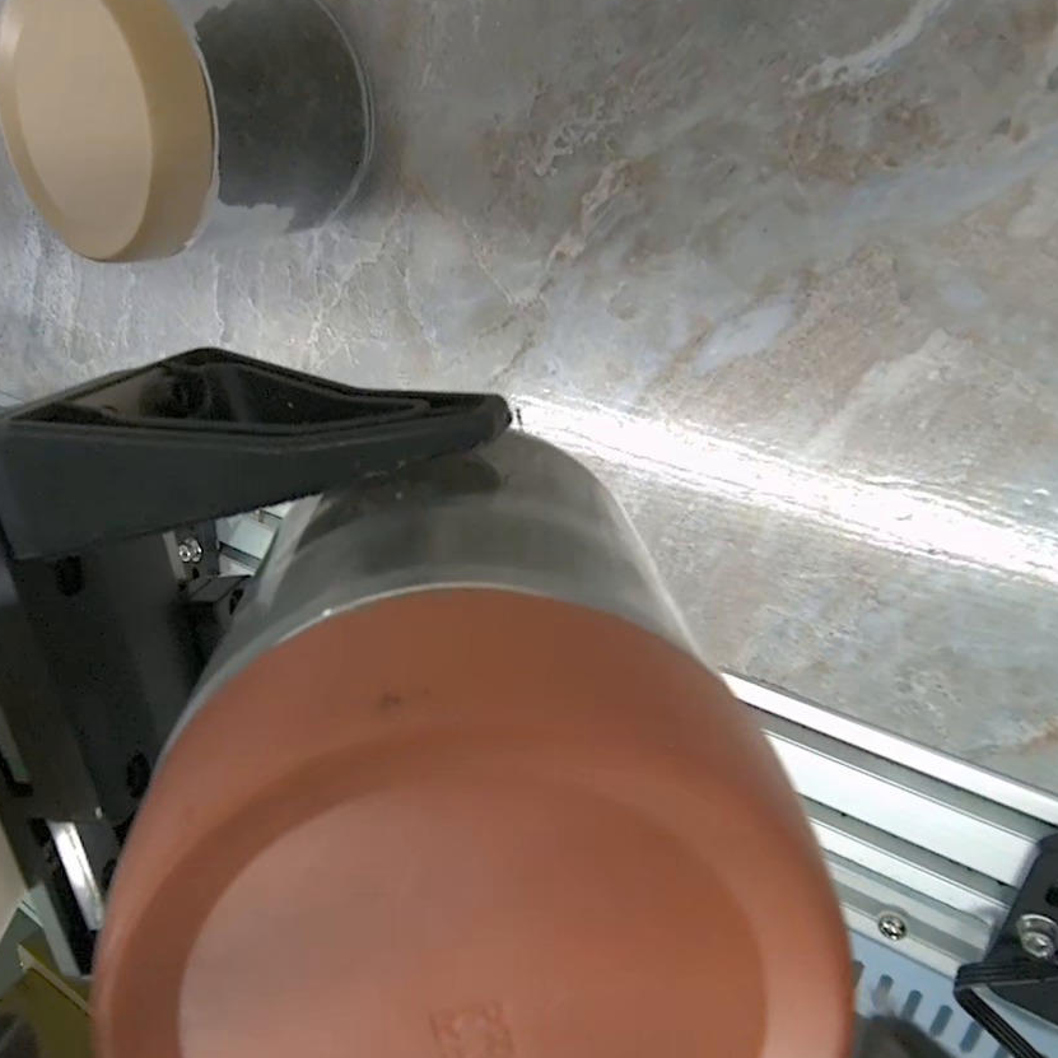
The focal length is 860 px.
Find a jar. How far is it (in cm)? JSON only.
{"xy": [186, 117], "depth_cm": 26.6}
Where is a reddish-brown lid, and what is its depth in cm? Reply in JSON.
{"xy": [475, 998], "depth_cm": 8.3}
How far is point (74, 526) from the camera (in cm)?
13.9
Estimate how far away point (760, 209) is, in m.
0.276
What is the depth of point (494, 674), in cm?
8.0
